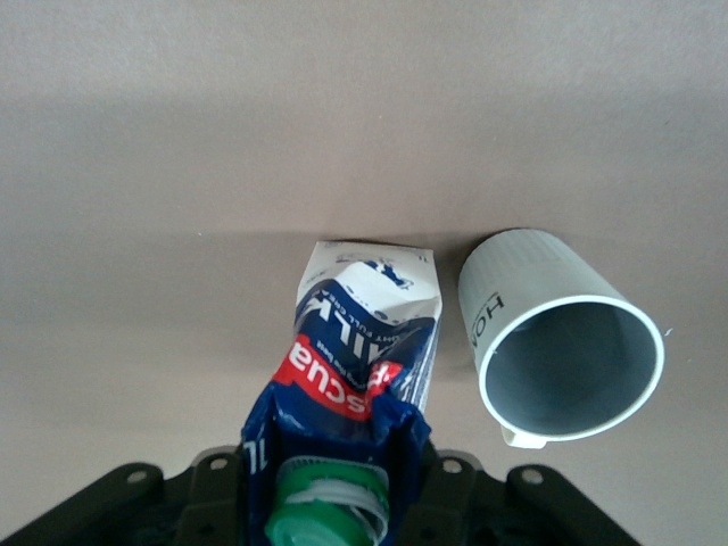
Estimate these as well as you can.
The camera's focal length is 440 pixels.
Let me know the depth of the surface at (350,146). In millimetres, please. 256 millimetres.
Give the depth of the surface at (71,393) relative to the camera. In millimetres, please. 350 millimetres.
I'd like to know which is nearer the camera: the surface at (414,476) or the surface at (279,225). The surface at (414,476).
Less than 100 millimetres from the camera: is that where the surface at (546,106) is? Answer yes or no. No.
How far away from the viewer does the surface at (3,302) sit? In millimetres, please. 316 millimetres.
